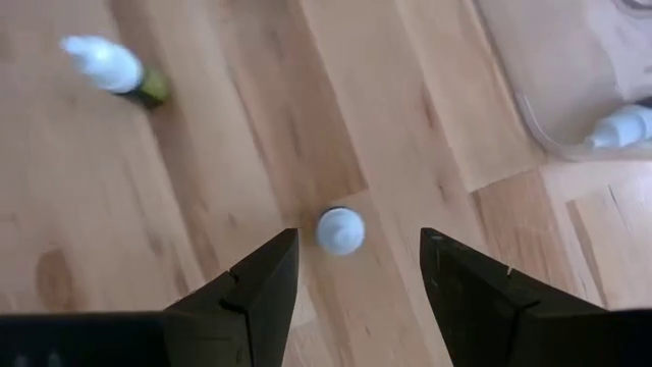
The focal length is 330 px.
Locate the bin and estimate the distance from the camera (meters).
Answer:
(571,143), 0.161 meters

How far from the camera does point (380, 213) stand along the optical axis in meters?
0.16

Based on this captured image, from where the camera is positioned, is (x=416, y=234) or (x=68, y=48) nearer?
(x=68, y=48)

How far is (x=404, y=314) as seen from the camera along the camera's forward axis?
0.15m

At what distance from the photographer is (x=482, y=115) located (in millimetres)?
160

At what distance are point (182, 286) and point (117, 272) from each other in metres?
0.03

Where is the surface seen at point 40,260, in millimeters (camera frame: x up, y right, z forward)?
(-35, -134, 152)

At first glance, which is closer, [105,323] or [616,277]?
[105,323]

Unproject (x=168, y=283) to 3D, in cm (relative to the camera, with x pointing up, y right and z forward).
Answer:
(-4.6, -7.5, 15.3)

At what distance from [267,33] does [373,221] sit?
104mm

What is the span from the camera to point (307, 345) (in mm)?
154

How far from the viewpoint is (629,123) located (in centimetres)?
14.7

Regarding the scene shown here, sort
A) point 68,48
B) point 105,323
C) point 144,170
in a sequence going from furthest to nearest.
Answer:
point 144,170, point 68,48, point 105,323

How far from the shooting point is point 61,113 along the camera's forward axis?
0.506 feet

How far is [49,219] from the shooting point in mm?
152

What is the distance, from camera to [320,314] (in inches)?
6.08

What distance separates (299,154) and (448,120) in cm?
7.4

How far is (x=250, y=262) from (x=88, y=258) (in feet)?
0.39
